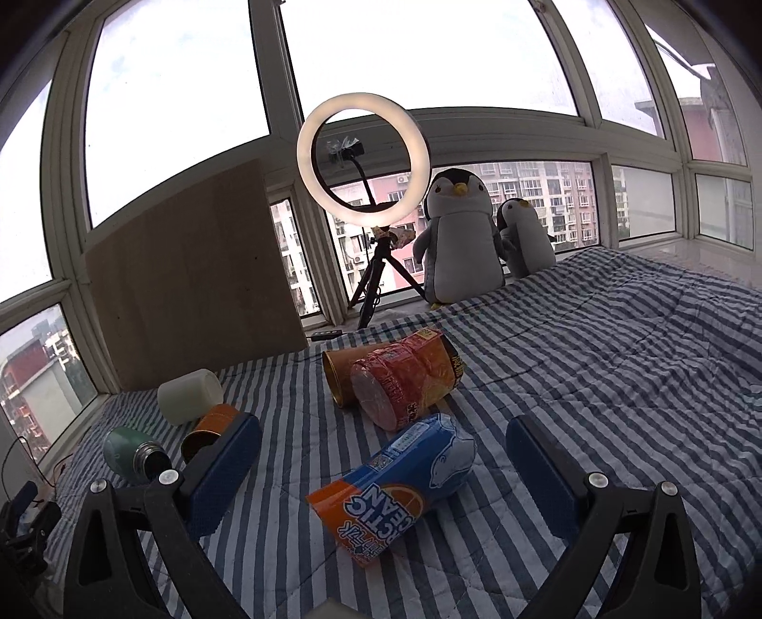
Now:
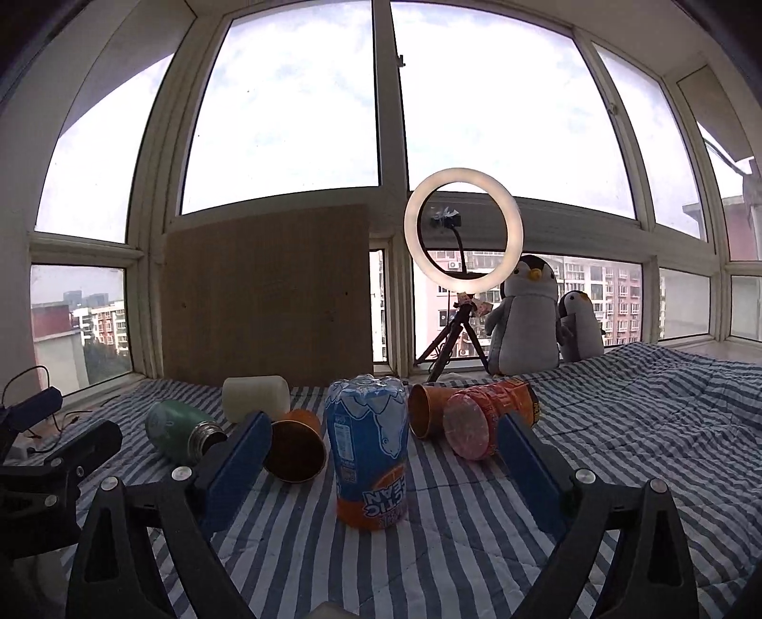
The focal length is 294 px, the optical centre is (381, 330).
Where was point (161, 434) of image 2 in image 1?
[114, 465]
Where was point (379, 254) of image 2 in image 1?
[286, 203]
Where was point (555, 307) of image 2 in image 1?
[489, 221]
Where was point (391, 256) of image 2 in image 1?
[297, 204]
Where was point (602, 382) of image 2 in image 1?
[553, 300]
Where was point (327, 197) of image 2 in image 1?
[219, 162]
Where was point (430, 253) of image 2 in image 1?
[335, 190]
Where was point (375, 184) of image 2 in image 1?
[266, 133]
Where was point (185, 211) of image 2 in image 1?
[94, 224]
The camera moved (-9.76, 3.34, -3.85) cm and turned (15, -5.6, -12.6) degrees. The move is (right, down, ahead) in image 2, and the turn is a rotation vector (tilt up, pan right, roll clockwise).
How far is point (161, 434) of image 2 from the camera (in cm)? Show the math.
Same point in image 1: (114, 465)
Lens distortion: too large to triangulate
Estimated depth ~ 25.9 cm
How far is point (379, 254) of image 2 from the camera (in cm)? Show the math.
Same point in image 1: (286, 203)
Lens distortion: too large to triangulate
Estimated depth ~ 70.7 cm
